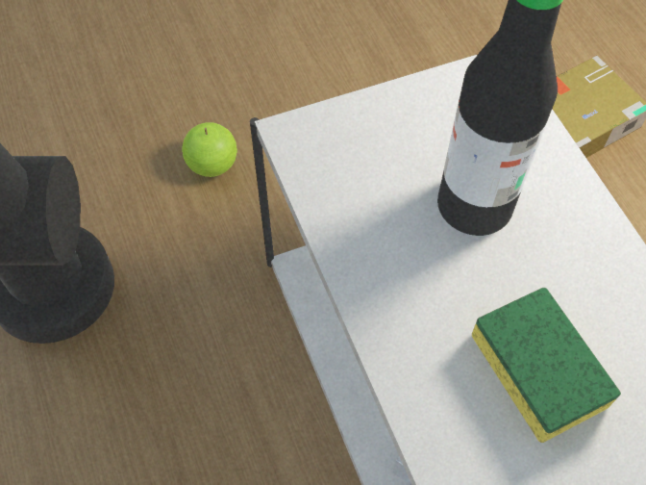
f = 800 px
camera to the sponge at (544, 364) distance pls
53.4 cm.
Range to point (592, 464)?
Approximately 52.6 cm.
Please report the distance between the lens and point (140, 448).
It's 77.8 cm away.
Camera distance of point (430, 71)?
70.2 cm.
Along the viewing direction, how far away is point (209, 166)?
That's 90.5 cm.
